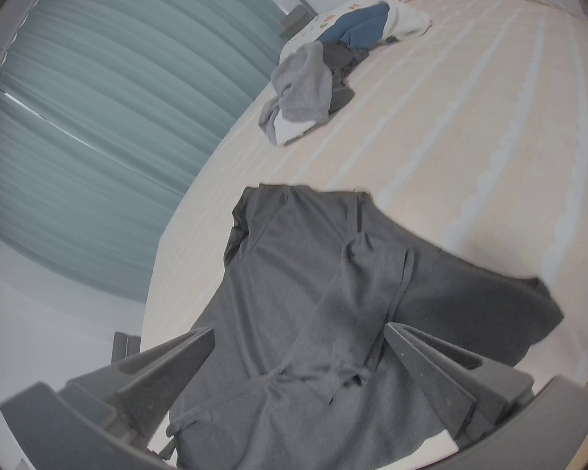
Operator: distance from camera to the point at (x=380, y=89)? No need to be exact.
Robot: 25cm.
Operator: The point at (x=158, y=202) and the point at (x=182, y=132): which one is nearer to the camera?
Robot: The point at (x=182, y=132).
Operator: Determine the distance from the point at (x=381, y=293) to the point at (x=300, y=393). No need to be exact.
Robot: 12cm.
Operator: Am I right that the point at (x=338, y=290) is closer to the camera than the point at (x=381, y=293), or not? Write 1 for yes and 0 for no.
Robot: 0
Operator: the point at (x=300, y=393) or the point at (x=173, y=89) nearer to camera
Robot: The point at (x=300, y=393).
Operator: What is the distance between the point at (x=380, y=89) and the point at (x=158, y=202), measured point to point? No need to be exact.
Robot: 174cm.
